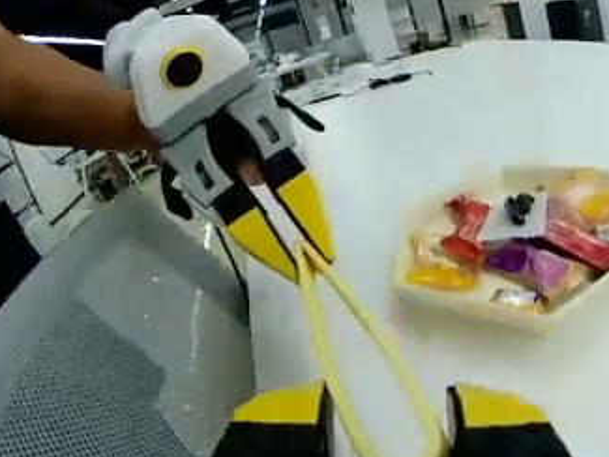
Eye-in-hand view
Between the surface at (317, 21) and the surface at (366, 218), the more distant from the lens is the surface at (317, 21).
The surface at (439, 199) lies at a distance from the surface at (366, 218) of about 10 cm.
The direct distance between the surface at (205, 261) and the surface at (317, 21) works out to 625 cm.
